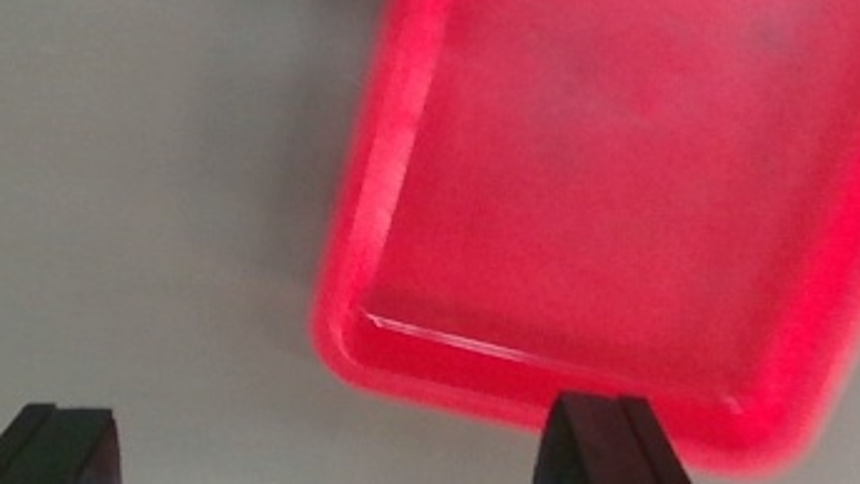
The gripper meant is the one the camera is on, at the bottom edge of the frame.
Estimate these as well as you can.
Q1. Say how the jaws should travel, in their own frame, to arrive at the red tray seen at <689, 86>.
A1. 154 mm to the right, then 38 mm up, then 306 mm forward

